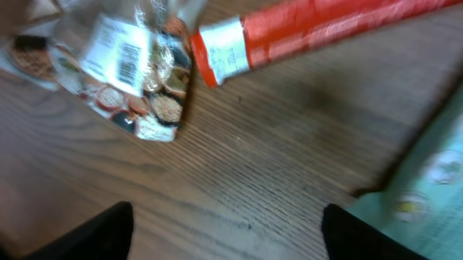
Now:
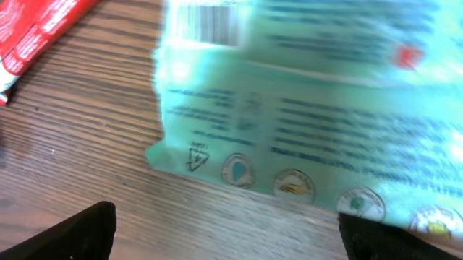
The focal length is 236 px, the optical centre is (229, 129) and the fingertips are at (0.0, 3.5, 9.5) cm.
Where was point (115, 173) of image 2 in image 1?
[299, 177]
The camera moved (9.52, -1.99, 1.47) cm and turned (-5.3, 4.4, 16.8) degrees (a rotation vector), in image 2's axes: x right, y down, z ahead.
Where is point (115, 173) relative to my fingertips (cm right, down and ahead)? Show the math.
Same point in image 1: (299, 177)
Lens distortion: small
Corrected for the turn = (299, 177) rotated by (5.3, -4.4, -16.8) degrees = (287, 135)
Parallax in x = 287 - 115 = 172 px
Pixels from centre = 287 - 229 = 58 px
Depth = (focal length × move right - pixels from centre × move ahead) / parallax = (236 × 9.52 - 58 × 1.47) / 172 = (2246.72 - 85.26) / 172 = 2161.46 / 172 = 12.6 cm
Right of the camera = (x - centre x) × depth / focal length = (115 - 229) × 12.6 / 236 = -6.1 cm
Down from the camera = (y - centre y) × depth / focal length = (173 - 129) × 12.6 / 236 = 2.3 cm
From the fingertips = (right, down, depth) - fingertips = (-6.1, 2.3, 12.6) - (0.0, 3.5, 9.5) = (-6.1, -1.2, 3.1) cm
Is that point where the fingertips would close? no
